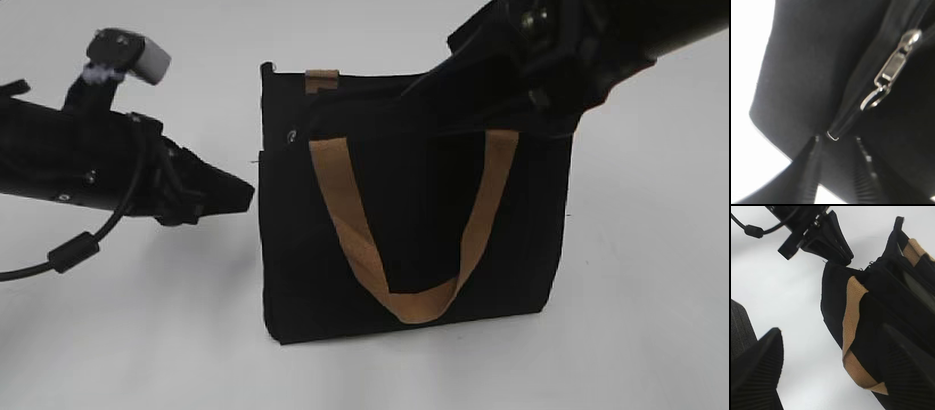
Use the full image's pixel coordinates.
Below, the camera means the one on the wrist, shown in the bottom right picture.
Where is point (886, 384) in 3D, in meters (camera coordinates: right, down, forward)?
(0.028, 0.039, 0.109)

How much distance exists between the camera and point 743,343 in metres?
1.286

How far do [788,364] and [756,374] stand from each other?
0.328m

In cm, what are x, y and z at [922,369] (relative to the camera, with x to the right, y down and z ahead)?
(3.3, 2.2, 7.8)

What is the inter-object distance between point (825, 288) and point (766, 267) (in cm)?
25.6

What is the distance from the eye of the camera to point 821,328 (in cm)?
41.2

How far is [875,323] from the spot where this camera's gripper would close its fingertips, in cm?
12.2

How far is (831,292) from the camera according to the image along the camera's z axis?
0.904 feet

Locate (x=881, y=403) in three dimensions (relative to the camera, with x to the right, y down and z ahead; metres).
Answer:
(0.080, 0.158, 0.353)

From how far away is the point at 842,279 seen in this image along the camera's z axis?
0.784ft

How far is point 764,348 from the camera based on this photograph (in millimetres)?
92

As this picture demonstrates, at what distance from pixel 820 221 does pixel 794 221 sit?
35 millimetres

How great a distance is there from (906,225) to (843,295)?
316 mm

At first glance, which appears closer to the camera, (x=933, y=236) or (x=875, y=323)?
(x=875, y=323)

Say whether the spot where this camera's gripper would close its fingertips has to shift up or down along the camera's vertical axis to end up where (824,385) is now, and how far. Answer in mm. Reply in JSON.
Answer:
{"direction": "down", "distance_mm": 116}

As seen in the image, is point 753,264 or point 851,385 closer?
point 851,385

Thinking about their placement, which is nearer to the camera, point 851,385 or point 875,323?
point 875,323

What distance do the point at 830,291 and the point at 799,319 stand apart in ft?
0.554

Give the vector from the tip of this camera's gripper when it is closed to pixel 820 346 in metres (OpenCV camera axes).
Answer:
(-0.022, 0.052, 0.278)

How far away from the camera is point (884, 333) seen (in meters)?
0.110

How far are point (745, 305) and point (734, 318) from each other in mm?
1012

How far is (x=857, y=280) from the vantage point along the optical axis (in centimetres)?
22.4

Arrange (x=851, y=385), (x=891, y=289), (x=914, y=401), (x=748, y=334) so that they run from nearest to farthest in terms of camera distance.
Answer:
(x=914, y=401) < (x=891, y=289) < (x=851, y=385) < (x=748, y=334)

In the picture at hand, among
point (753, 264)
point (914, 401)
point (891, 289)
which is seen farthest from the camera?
point (753, 264)

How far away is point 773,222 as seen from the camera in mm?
528

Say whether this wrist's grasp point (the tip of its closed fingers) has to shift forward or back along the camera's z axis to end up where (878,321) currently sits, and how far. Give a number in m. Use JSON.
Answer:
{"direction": "forward", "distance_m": 0.107}

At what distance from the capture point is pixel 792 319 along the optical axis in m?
0.427
